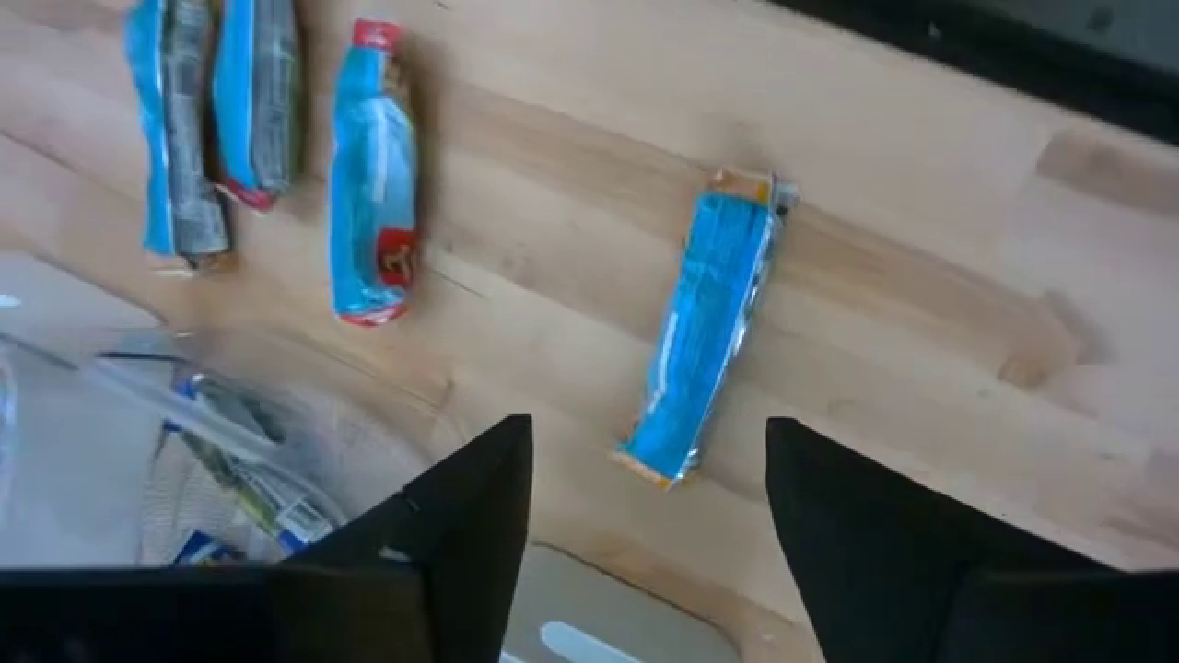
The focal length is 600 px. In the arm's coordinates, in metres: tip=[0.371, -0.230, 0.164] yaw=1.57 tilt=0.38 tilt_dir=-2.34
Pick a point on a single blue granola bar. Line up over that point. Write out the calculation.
Single blue granola bar: pixel (710, 323)
Going straight down, the gripper lands at: (713, 357)
Error right in the picture ≈ -0.001 m
Error up in the picture ≈ 0.014 m
Picture right, in the arm's axes = (cos(yaw), sin(yaw)) = (cos(1.57), sin(1.57)) = (0.001, 1.000)
Picture up, in the arm's axes = (-sin(yaw), cos(yaw)) = (-1.000, 0.001)
Move = error right × picture right + error up × picture up = -0.001 × (0.001, 1.000) + 0.014 × (-1.000, 0.001) = (-0.014, -0.001) m
Goal = tip + move = (0.371, -0.230) + (-0.014, -0.001) = (0.357, -0.231) m
Length of the move = √((-0.014)² + (-0.001)²) = 0.014 m
Lined up before the move (within 0.02 m)? 0.014 < 0.02, so yes
